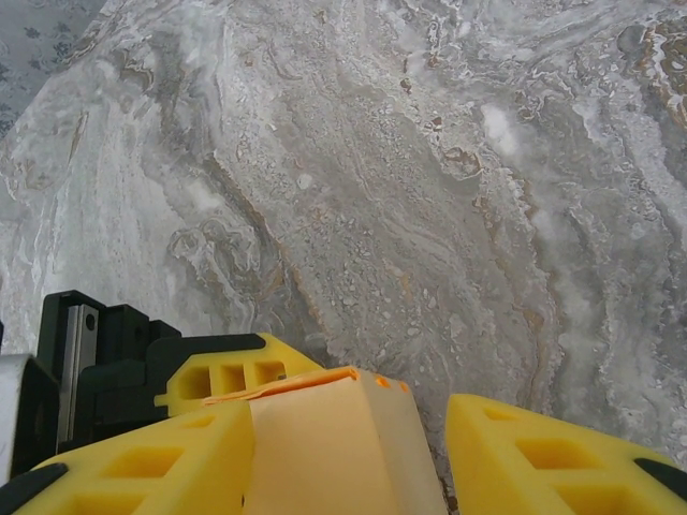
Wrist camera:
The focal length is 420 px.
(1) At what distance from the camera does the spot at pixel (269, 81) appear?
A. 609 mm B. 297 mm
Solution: B.
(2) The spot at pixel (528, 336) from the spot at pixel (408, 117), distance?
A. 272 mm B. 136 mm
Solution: B.
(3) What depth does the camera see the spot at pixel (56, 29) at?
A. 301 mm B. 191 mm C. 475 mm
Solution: C.
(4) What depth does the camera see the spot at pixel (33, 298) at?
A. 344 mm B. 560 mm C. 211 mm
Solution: A.
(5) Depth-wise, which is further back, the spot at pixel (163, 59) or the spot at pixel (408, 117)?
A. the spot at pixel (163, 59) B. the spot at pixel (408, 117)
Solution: A.
